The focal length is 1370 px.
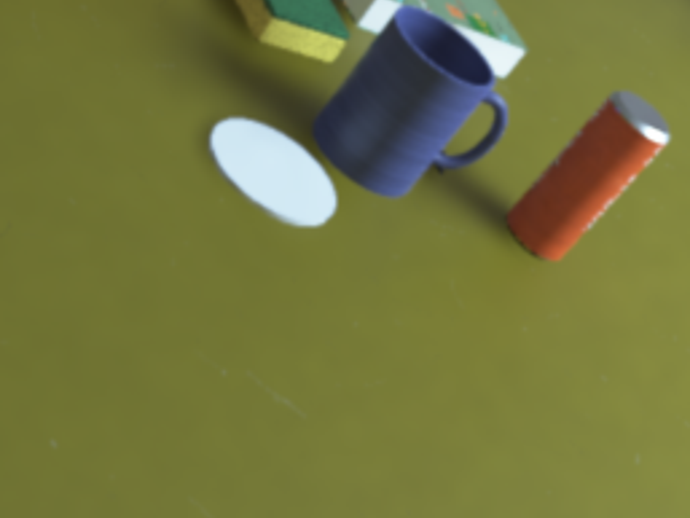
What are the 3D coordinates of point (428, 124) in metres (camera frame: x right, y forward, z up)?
(0.056, 0.917, 0.091)

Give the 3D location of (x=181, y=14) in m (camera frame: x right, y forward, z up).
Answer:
(-0.116, 0.973, 0.175)

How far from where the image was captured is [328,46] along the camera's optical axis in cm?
104.1

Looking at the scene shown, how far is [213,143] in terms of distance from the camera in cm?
86.6

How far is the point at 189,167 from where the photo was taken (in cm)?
83.8

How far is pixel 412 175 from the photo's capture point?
952 mm

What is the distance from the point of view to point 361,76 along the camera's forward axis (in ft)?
3.038

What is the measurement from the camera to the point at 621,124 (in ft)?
3.141

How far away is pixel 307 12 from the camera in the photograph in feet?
3.371

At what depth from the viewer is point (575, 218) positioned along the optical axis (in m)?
0.998

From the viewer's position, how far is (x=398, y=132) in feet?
3.017
